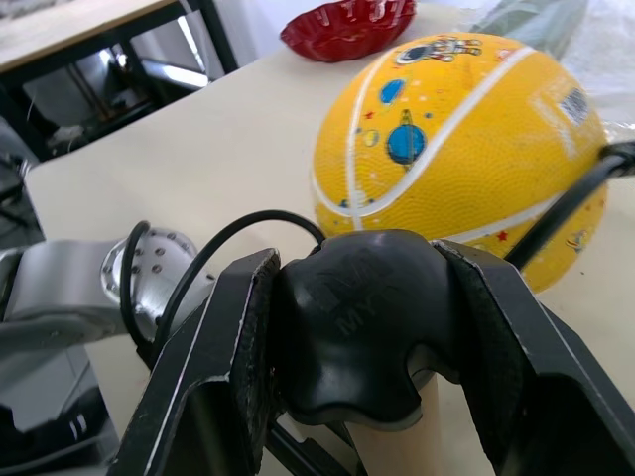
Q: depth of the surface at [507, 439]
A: about 0.06 meters
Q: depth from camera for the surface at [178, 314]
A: about 0.20 meters
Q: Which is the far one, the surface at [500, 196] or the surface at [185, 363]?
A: the surface at [500, 196]
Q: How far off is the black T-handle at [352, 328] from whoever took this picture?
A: about 0.07 meters
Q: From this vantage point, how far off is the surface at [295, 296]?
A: about 0.08 meters
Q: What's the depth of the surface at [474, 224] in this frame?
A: about 0.19 meters
